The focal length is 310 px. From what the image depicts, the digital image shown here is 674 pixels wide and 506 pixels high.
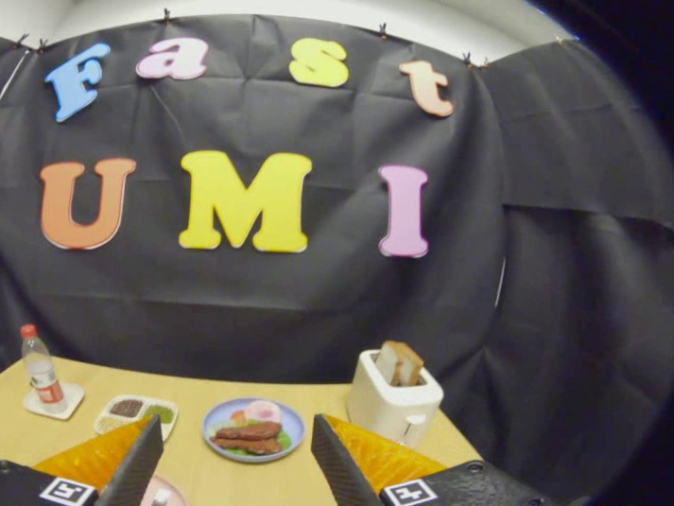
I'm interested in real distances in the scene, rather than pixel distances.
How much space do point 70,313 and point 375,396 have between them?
872mm

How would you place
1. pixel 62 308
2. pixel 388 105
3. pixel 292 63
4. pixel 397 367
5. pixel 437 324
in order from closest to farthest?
1. pixel 397 367
2. pixel 62 308
3. pixel 292 63
4. pixel 388 105
5. pixel 437 324

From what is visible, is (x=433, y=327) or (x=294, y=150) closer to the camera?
(x=294, y=150)

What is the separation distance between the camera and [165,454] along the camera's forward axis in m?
0.357

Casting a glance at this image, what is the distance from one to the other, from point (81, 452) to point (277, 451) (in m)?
0.460

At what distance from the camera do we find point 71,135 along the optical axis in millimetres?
587

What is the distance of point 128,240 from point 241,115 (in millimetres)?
515

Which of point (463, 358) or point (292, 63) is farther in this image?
point (463, 358)

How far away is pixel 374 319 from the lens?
35.76 inches

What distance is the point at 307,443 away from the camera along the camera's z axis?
1.572ft

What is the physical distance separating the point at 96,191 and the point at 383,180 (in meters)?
0.822

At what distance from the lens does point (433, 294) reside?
943 mm

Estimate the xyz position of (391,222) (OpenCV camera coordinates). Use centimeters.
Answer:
(16.5, -10.2, 88.6)

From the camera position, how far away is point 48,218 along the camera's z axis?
58.1cm

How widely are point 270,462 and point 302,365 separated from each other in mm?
450

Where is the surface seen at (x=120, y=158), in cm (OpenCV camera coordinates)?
(-56.6, -33.1, 65.2)

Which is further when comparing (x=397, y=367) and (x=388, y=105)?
(x=388, y=105)

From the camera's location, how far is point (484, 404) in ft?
2.813

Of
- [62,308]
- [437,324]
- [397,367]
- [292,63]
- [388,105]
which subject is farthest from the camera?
[437,324]

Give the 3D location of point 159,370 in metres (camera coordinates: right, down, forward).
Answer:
(-0.507, 0.398, 0.721)

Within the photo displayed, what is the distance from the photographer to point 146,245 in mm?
696

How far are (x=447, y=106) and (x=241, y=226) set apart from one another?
2.891 ft

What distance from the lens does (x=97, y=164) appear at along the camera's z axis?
630 millimetres
